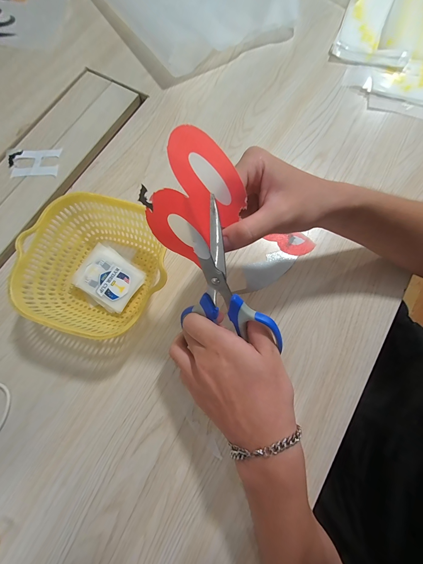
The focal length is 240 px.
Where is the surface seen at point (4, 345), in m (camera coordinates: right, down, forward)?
(-0.288, 0.089, 0.331)

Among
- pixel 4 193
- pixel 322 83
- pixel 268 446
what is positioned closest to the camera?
pixel 268 446

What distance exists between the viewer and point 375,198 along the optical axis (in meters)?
0.241

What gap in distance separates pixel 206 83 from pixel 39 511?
0.680 meters

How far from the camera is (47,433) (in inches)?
11.67

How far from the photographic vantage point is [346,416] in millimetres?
294

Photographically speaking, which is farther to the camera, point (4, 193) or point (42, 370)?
point (4, 193)

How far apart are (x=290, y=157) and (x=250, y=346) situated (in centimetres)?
33.7

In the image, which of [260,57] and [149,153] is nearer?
[149,153]

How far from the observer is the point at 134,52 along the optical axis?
1.550 feet

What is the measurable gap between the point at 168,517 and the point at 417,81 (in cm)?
76.6

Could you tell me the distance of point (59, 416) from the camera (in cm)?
30.1

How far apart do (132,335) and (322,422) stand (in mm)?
265

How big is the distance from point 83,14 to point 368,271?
778 millimetres

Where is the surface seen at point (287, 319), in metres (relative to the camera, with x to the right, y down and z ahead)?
(0.104, 0.051, 0.325)

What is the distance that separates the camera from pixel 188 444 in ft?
0.938

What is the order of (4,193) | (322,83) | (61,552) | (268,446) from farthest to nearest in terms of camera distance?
(322,83)
(4,193)
(61,552)
(268,446)

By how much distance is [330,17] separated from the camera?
488mm

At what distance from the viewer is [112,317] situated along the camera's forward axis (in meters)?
0.324

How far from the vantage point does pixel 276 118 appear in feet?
1.374

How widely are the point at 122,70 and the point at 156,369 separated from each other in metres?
0.557

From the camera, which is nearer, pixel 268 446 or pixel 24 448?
pixel 268 446

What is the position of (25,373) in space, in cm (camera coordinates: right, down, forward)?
(-24.7, 12.2, 31.7)
